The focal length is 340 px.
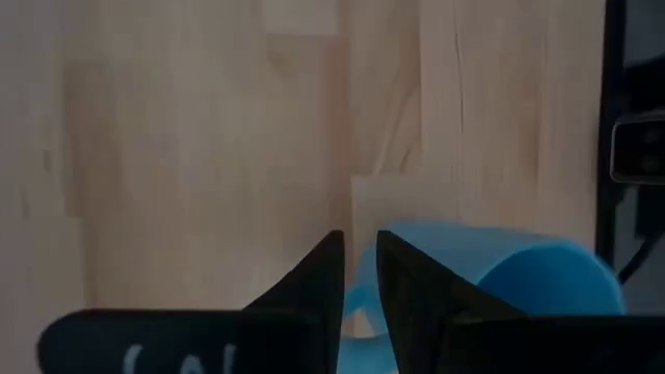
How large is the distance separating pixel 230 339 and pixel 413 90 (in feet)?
0.631

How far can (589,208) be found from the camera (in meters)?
0.251

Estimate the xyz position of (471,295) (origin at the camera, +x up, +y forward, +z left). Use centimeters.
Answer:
(-2.0, 6.4, -2.6)

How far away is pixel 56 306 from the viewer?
159mm

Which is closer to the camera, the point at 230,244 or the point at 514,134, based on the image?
the point at 230,244

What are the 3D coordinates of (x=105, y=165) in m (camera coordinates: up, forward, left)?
(0.012, 0.160, 0.110)

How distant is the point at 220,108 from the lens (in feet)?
0.566

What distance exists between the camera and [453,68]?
208 millimetres

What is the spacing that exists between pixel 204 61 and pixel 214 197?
0.227ft

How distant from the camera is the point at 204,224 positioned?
0.574 feet

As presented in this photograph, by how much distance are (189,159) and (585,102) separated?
26.9cm

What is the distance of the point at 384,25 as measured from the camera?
193 millimetres

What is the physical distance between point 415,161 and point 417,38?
0.073 metres

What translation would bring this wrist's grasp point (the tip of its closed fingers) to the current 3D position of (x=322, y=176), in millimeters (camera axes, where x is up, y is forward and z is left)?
(27, 81, 17)

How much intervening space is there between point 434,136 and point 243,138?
11.5cm

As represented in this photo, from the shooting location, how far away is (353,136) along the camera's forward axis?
19.4 cm

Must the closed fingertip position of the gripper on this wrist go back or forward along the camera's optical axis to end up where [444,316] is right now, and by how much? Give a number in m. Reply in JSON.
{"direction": "back", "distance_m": 0.051}

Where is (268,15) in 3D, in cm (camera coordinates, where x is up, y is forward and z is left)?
(9.2, 17.5, 3.5)

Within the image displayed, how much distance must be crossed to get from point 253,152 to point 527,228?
19.4 cm

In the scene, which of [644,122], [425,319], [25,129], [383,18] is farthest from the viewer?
[644,122]

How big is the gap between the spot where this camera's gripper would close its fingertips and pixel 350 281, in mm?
98

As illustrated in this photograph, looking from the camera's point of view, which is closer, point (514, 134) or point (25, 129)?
point (25, 129)

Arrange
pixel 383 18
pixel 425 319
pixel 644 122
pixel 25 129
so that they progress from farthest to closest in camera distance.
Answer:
pixel 644 122 > pixel 383 18 > pixel 25 129 > pixel 425 319

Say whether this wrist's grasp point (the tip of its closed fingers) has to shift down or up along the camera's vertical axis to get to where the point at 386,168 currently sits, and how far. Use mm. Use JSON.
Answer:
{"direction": "up", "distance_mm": 32}

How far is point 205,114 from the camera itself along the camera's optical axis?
0.171 metres

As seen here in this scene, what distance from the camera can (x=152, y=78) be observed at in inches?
6.40
